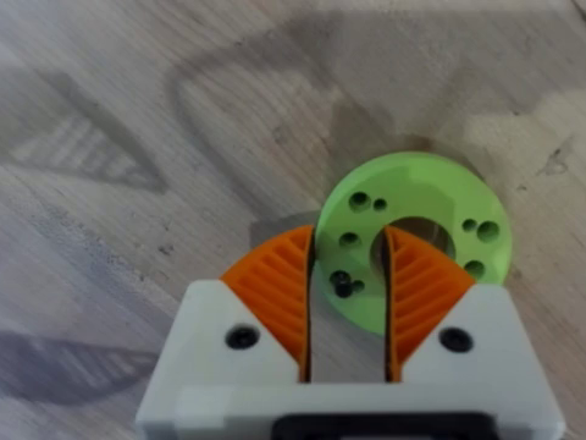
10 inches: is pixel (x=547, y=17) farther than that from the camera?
No.
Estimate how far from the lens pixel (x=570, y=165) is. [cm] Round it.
20 centimeters.
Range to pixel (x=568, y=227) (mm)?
I'd estimate 207 millimeters.
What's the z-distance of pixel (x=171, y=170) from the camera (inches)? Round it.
Somewhere near 8 inches.
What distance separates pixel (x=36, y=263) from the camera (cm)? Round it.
About 24 centimeters from the camera.
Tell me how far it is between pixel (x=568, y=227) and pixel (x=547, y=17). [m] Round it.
~0.10 meters
